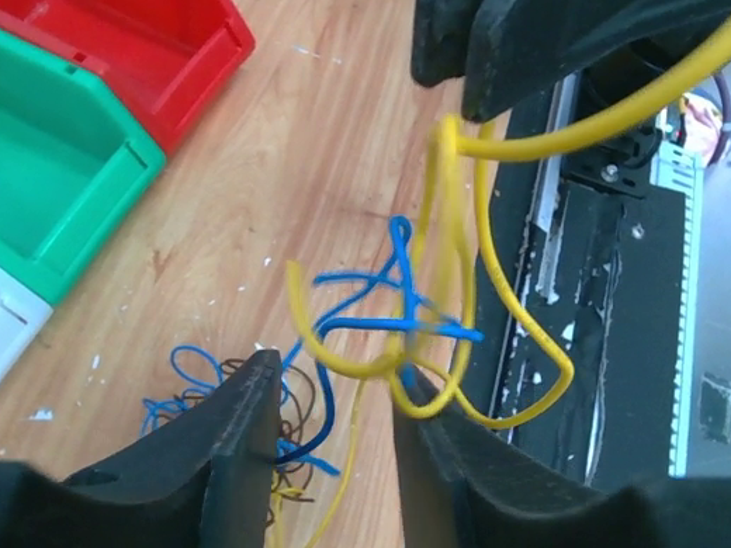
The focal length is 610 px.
Estimate the camera's range to the point at <340, 181>. Report lengths in cm.
44.7 cm
Tell me whether the point at <158, 165> is closer to the camera than the point at <575, 215>. (yes/no)
yes
Determine the additional camera distance of the point at <512, 138> over the point at <288, 509>. Report lengths in cm.
15.3 cm
Measure the point at <512, 138> to the point at <340, 181>, straight line. Report lengths in cm.
15.2 cm
